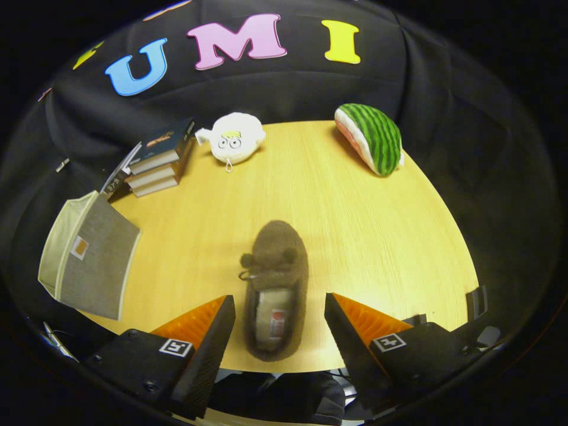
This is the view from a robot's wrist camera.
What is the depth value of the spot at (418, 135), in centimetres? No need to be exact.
around 66 centimetres
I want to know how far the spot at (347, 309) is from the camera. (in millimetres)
around 111 millimetres
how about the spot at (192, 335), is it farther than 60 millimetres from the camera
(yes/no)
yes
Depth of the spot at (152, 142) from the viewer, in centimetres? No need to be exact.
around 47 centimetres
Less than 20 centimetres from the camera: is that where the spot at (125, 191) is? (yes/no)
no
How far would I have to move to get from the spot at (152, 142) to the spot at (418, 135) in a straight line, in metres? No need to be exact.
around 1.05 metres
